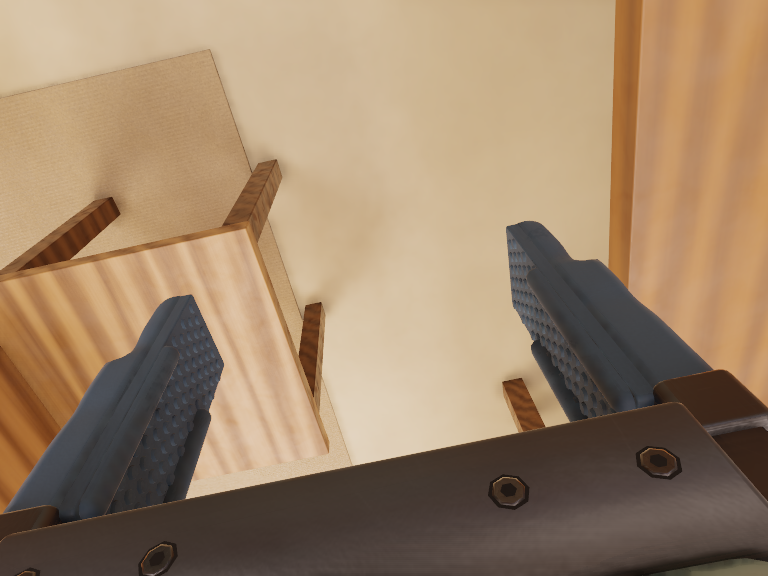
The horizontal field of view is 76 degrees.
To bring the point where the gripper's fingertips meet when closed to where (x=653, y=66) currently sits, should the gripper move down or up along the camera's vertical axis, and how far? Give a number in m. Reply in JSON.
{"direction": "up", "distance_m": 0.162}

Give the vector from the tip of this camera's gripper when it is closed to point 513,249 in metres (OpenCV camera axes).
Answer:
(0.045, -0.014, -0.012)

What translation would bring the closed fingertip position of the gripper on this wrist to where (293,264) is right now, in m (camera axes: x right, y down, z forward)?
(-0.217, -0.062, 1.072)

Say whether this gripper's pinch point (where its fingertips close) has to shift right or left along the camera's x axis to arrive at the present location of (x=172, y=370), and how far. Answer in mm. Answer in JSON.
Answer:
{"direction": "left", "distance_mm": 43}

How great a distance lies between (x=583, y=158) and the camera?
1.144m

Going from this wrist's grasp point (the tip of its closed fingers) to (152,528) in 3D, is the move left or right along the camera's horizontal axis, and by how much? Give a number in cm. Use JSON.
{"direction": "left", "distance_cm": 2.2}

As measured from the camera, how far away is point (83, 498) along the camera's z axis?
0.085m

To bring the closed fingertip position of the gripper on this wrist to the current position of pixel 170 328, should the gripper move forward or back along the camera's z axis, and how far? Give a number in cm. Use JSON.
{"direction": "back", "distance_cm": 2.2}

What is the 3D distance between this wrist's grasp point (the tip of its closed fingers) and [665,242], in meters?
0.371

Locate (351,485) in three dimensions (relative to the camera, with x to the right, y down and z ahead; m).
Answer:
(-0.004, 0.026, 0.064)

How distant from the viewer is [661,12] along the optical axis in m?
0.336

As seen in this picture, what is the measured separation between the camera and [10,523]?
0.265ft

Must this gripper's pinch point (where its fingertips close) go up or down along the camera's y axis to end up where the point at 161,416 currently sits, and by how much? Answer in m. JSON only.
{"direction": "down", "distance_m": 0.027}

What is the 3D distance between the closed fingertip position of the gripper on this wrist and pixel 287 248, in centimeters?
107.8

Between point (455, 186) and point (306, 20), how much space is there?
0.470 metres

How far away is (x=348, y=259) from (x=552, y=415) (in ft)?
2.735

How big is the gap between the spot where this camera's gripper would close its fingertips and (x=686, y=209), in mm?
372

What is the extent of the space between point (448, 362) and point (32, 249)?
1009 mm

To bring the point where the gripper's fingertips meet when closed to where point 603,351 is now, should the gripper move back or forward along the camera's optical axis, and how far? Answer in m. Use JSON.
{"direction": "back", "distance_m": 0.063}

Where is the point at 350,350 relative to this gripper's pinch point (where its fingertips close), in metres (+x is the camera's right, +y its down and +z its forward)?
(-0.085, 0.170, 1.211)
